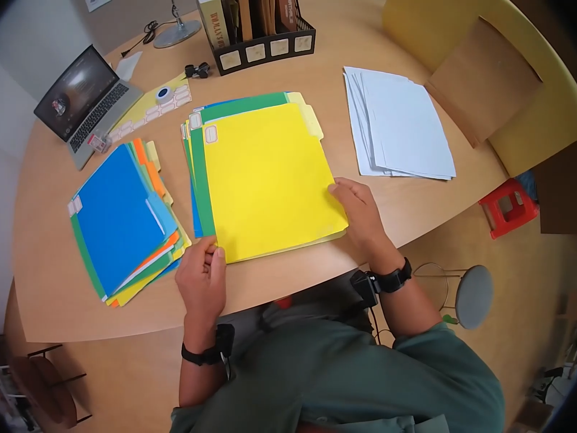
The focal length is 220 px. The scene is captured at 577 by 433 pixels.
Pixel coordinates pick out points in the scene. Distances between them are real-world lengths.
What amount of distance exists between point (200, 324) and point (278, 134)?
0.367 m

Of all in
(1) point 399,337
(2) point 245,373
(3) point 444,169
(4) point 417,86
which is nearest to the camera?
(2) point 245,373

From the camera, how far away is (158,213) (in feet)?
1.210

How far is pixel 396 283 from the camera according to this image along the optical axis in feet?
1.072

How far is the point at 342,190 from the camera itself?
32.9 cm

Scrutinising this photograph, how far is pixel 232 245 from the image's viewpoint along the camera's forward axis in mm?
368

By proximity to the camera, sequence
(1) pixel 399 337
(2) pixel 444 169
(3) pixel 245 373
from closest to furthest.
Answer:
(3) pixel 245 373 < (1) pixel 399 337 < (2) pixel 444 169

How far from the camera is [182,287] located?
12.00 inches

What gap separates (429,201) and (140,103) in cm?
79.6

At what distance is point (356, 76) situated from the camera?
1.582 feet

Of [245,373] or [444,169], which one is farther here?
[444,169]

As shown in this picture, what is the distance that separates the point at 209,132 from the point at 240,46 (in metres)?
0.250

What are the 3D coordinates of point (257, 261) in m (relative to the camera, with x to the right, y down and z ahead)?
(-0.051, 0.076, 0.365)

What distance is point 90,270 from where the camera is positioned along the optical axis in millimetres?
340

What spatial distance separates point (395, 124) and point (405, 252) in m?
0.911

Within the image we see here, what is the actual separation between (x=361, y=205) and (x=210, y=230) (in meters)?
0.261

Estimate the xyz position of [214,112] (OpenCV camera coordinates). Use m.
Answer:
(-0.162, -0.231, 0.434)

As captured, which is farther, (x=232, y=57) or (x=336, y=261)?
(x=232, y=57)

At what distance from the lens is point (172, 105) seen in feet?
1.536

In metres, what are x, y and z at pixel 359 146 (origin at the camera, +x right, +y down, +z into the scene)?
(0.150, -0.146, 0.433)

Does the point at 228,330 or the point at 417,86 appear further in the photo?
the point at 417,86

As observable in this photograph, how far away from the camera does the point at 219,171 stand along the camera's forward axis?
15.76 inches

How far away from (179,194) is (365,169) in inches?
14.81
